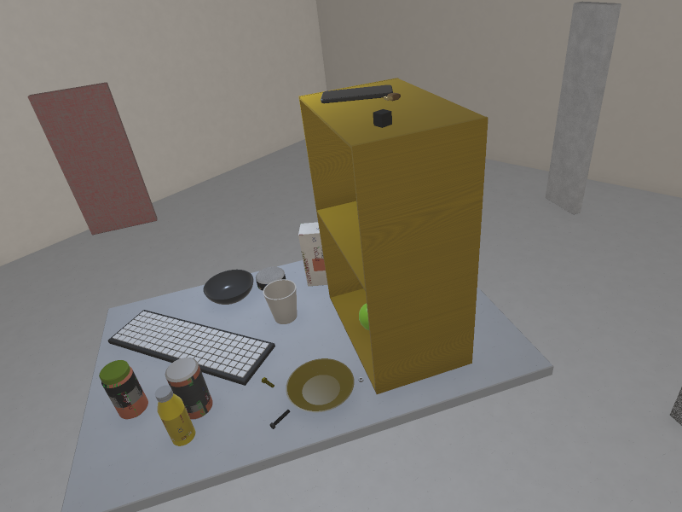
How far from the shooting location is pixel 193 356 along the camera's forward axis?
1.100m

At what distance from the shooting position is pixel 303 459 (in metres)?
1.645

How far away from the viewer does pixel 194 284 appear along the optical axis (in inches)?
104.83

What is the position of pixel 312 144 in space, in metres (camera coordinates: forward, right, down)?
(1.023, -0.064, -0.249)

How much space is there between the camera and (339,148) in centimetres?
104.6

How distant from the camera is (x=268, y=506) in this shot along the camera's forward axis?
151.5 cm

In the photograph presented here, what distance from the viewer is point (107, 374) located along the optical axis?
92.9 cm

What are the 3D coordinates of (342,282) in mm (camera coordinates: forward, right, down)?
(1240, 3, 73)

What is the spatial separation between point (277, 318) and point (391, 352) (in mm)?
375

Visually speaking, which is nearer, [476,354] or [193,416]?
[193,416]

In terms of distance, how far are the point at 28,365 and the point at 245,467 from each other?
1921 mm

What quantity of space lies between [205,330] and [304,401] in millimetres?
362

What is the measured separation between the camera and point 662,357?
1850 mm

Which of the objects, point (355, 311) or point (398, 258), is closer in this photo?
point (398, 258)

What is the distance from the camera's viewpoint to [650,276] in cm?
228.4

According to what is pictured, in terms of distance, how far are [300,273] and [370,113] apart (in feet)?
2.191

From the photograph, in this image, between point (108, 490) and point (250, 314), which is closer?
point (108, 490)
